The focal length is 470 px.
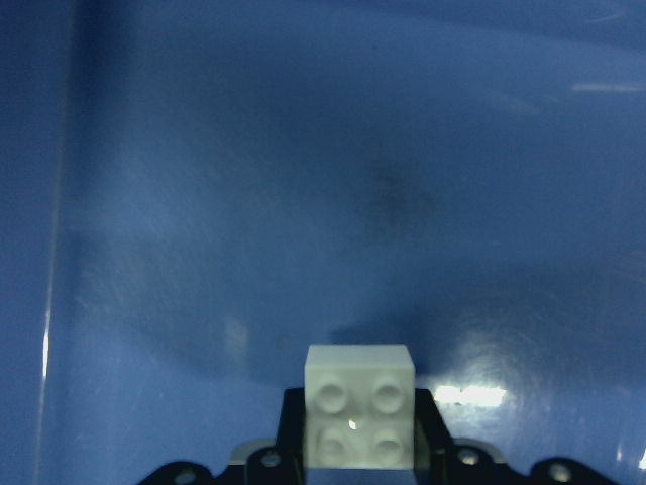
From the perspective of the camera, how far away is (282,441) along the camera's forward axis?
122 millimetres

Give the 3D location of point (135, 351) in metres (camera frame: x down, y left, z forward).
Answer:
(0.039, 0.068, 0.165)

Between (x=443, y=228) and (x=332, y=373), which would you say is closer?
(x=332, y=373)

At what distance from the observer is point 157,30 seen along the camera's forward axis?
155 mm

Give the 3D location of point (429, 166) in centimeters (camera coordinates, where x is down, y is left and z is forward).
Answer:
(-2.6, -3.5, 15.8)

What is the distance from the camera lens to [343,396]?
13.9cm

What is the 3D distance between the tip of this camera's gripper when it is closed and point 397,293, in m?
0.042

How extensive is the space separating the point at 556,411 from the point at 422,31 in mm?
140

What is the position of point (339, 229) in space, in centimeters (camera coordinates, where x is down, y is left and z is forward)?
(-0.4, -0.4, 16.0)

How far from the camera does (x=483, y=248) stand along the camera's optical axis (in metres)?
0.161

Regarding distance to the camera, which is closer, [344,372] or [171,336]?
[344,372]

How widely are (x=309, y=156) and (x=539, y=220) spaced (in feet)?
0.268

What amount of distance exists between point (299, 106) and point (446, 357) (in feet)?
0.329

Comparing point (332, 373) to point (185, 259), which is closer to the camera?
point (332, 373)

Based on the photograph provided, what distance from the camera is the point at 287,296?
0.163m

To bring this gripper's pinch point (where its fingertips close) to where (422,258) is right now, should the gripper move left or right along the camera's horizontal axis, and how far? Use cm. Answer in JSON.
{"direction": "right", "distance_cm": 2.1}

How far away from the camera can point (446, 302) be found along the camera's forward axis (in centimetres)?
16.2

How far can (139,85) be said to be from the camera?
0.512 feet

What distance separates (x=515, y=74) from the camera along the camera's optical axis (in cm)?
15.5

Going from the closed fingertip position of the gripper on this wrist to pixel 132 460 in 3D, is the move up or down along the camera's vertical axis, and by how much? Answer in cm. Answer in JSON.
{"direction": "down", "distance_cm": 2.1}

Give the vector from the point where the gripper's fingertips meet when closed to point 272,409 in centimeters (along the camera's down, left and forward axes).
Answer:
(0.1, 3.2, 0.6)

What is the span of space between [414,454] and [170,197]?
0.115 m

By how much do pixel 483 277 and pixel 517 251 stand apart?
14 millimetres

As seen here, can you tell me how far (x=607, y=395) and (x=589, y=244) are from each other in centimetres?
5.5

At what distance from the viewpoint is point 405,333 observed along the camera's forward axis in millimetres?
164
